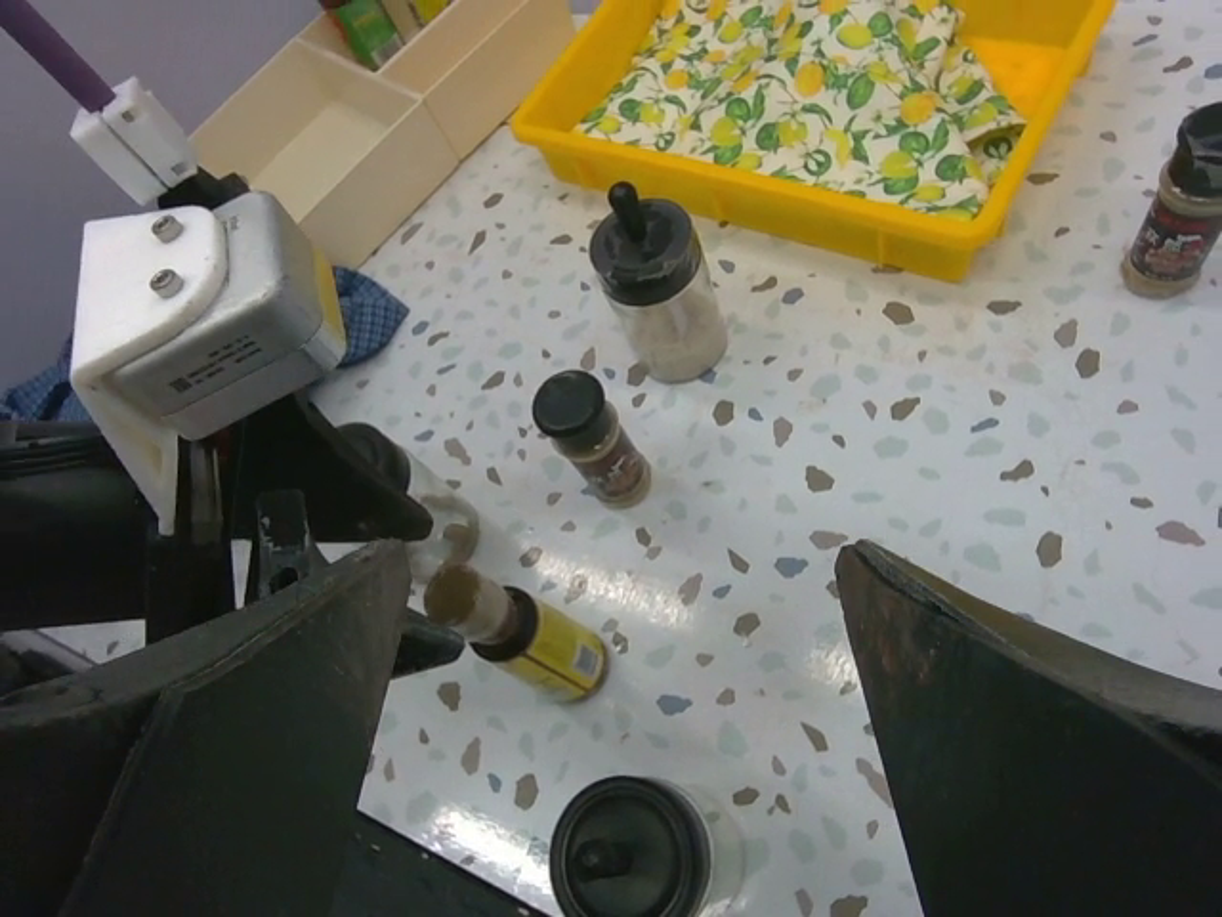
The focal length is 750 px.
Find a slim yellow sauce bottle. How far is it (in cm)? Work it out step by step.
Location: (516, 631)
Endpoints: (498, 665), (533, 600)
Apparent size = sqrt((533 - 498)^2 + (665 - 600)^2) = 74 px
Physical size: about 3.4 cm
Depth = focal length * physical size / apparent size = 750 * 3.4 / 74 = 34.5 cm
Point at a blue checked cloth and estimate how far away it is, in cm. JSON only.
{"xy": [375, 314], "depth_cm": 59.8}
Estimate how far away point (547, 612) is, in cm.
36.9
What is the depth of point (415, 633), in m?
0.252
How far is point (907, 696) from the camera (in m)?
0.114
